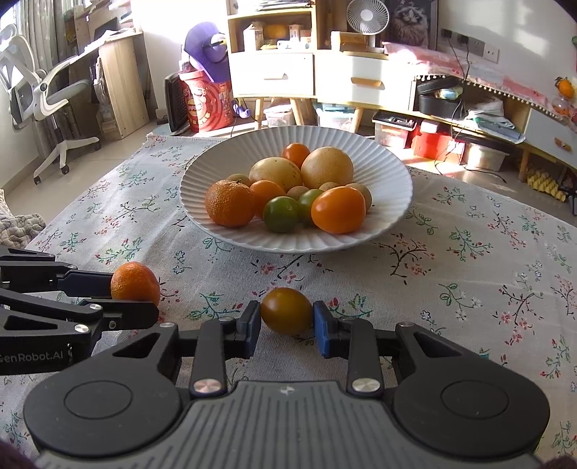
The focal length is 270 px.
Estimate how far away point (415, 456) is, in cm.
3.3
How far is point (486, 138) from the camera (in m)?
0.822
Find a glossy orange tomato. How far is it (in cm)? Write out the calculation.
Position in the image: (339, 210)
Edge pixels: (311, 210), (365, 210)
Apparent size = 365 - 311 = 54 px
Physical size: about 3.7 cm
Depth = focal length * physical size / apparent size = 270 * 3.7 / 54 = 18.5 cm
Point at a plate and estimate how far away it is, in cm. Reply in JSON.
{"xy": [379, 170], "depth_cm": 24.7}
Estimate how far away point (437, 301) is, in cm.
17.0
